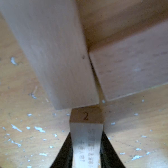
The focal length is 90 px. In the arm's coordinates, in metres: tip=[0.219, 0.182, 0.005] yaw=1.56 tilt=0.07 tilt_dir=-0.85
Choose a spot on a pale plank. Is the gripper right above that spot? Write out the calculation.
Pale plank: pixel (86, 116)
Going straight down, the gripper lands at: (84, 137)
Gap right in the image ≈ 0.002 m
Gap up in the image ≈ 0.036 m
Image right, in the arm's axes = (cos(yaw), sin(yaw)) = (cos(1.56), sin(1.56)) = (0.011, 1.000)
Image up, in the arm's axes = (-sin(yaw), cos(yaw)) = (-1.000, 0.011)
Move = gap right * image right + gap up * image up = 0.002 * (0.011, 1.000) + 0.036 * (-1.000, 0.011) = (-0.036, 0.002) m
Goal = tip + move = (0.219, 0.182) + (-0.036, 0.002) = (0.183, 0.184) m
Distance to move = sqrt((-0.036)^2 + 0.002^2) = 0.036 m
Lined up (within 0.02 m)? 0.036 >= 0.02, so no
